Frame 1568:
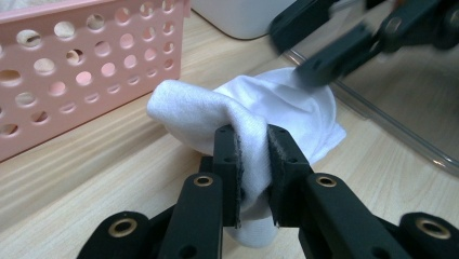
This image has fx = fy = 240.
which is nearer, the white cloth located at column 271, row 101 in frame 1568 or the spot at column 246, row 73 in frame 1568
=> The white cloth located at column 271, row 101 in frame 1568.
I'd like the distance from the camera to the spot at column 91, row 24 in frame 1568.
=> 120 millimeters.
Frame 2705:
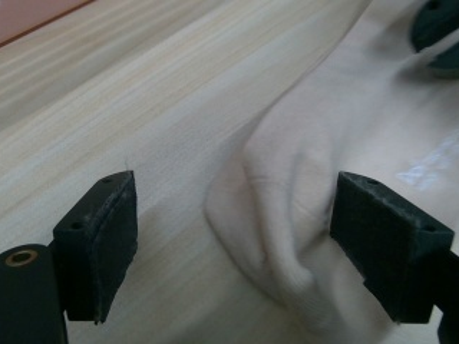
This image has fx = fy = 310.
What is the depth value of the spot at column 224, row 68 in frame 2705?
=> 141 millimeters.
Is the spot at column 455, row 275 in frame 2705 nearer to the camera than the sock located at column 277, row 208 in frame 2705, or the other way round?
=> The spot at column 455, row 275 in frame 2705.
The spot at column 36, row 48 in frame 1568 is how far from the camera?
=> 110 millimeters.
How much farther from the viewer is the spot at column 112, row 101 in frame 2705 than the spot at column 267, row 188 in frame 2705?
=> 32 millimeters.
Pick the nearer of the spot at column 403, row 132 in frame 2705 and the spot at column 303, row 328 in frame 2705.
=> The spot at column 303, row 328 in frame 2705.
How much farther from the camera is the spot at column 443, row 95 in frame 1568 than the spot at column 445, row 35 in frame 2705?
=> 132 millimeters.
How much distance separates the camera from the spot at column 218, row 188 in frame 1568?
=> 66 millimeters.
